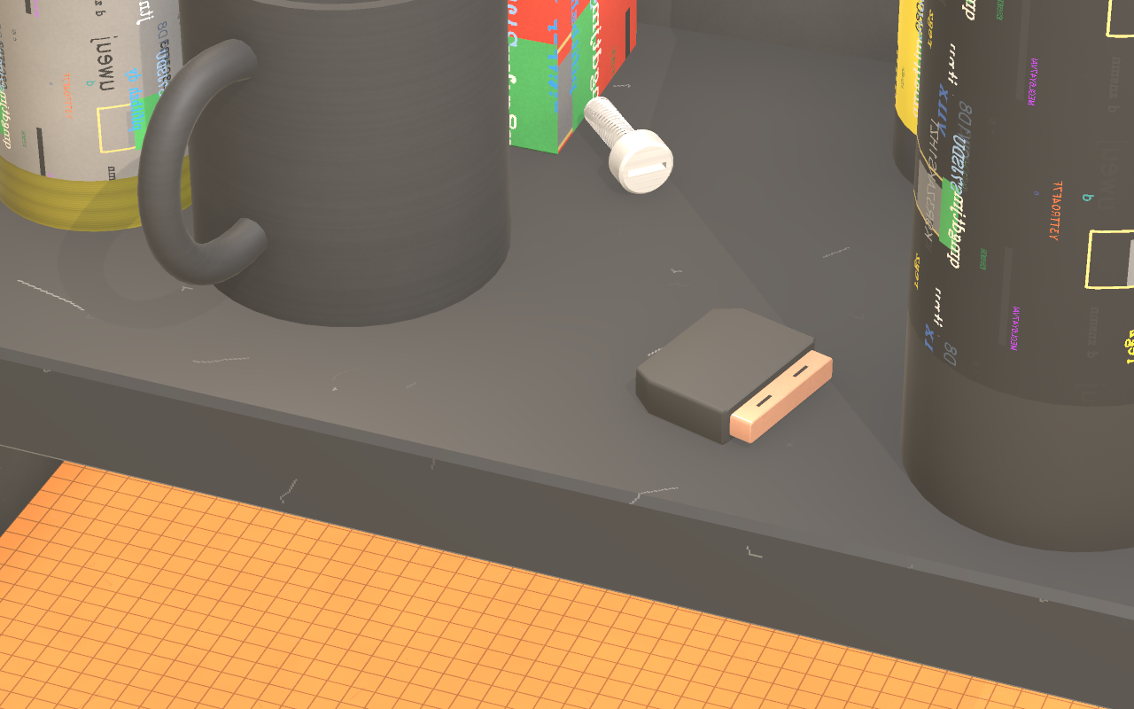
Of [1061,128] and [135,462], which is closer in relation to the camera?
[1061,128]

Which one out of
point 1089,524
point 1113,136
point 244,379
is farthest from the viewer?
point 244,379

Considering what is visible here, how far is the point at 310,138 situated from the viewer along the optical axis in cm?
94.7

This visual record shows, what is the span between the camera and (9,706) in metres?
2.000

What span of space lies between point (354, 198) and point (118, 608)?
44.70 inches

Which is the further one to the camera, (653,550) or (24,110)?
(24,110)

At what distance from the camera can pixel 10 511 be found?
211.9cm

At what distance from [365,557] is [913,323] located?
1.214 meters

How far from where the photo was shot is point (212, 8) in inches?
37.05

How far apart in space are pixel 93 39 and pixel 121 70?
0.012m

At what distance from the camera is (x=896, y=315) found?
0.980m

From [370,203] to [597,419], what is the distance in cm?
7.5

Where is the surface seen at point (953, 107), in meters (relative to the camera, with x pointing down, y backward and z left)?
(-0.053, -0.858, -0.082)

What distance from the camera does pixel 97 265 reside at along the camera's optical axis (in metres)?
0.999

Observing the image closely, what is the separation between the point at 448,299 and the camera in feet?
3.224

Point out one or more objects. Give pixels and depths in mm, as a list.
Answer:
- plug (731,376): 942 mm
- bolt (630,149): 1017 mm

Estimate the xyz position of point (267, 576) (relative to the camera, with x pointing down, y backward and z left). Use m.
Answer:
(0.115, -2.086, 0.155)

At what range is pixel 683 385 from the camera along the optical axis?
93.9cm
